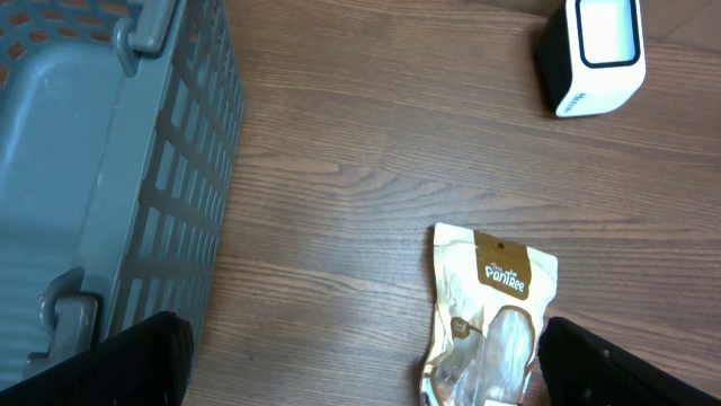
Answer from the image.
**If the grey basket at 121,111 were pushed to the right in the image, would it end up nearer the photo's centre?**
yes

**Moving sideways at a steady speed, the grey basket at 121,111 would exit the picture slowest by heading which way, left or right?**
right

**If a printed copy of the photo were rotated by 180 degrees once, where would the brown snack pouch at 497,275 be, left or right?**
left

